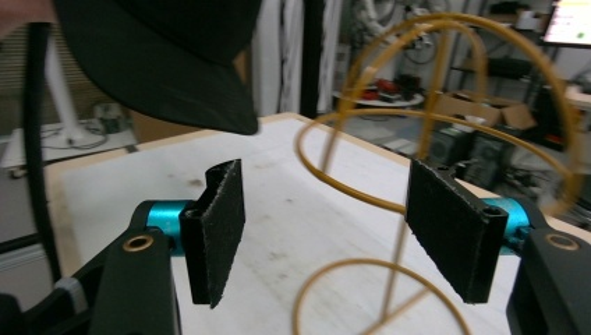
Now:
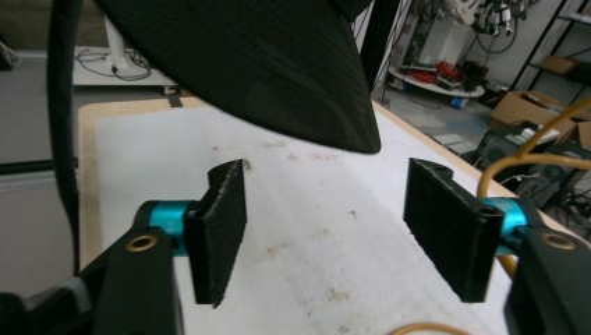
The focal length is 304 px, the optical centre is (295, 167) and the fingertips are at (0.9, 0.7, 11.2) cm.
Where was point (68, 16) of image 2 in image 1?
[36, 90]
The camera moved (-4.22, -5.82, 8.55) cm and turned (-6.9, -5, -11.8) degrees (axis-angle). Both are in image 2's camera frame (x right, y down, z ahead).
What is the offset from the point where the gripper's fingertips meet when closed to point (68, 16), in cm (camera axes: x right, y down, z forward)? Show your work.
In image 1: (36, 90)
Lens distortion: small, but the shift is too small to rely on once the turn is undone
Estimated depth ≈ 18.7 cm
Right of the camera ≈ -14.1 cm
Down from the camera ≈ -9.4 cm
From the fingertips = (right, down, depth) - fingertips = (-14.1, -9.4, 18.7) - (0.9, 0.7, 11.2) = (-15.0, -10.1, 7.5) cm
Is that point where the fingertips would close? no
